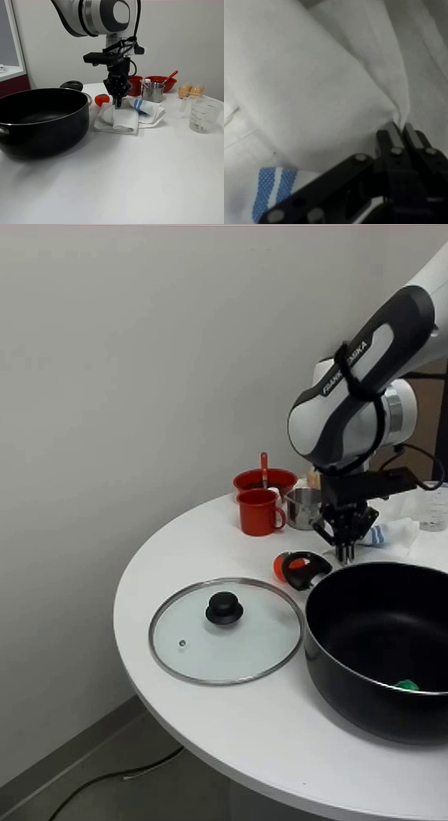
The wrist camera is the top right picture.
Taking depth into account, what's the distance between the white towel at 286,85 and point 282,137, in cm?
3.6 centimeters
Taking depth into account, what's the distance between point 370,6 and point 272,170, in cm?
13.0 centimeters
Taking depth into account, what's the distance between point 309,0 and point 360,3, in cm?
3.7 centimeters
Taking depth into account, what's the distance between point 268,186 and point 262,3, in cm?
12.3 centimeters
